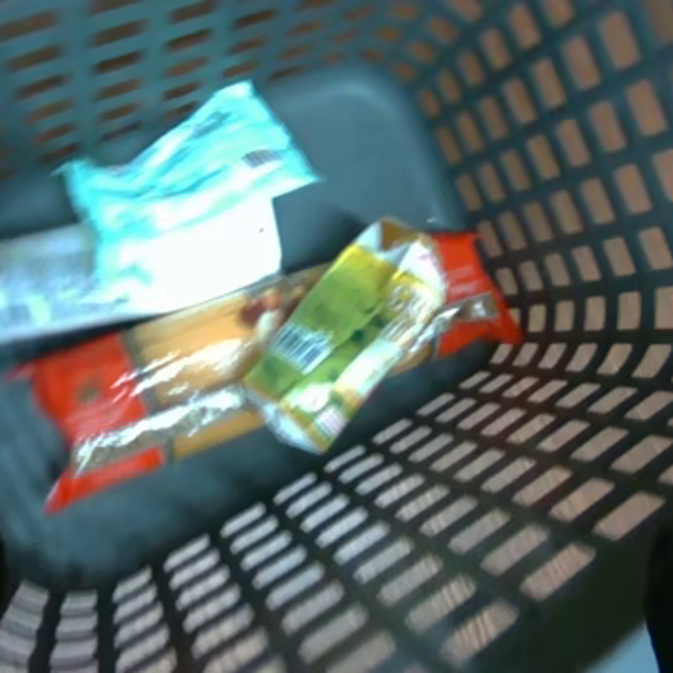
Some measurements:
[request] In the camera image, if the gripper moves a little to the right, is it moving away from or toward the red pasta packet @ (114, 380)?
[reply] away from
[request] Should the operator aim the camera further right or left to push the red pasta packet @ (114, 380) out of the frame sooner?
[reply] right
